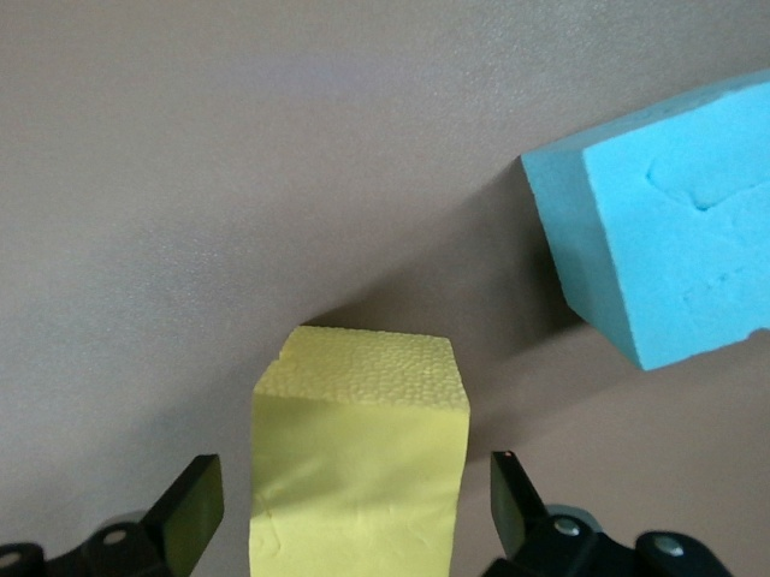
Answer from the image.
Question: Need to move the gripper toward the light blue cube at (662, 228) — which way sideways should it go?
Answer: Right

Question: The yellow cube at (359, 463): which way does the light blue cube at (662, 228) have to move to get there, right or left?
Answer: Left

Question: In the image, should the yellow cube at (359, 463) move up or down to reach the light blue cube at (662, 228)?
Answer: Up

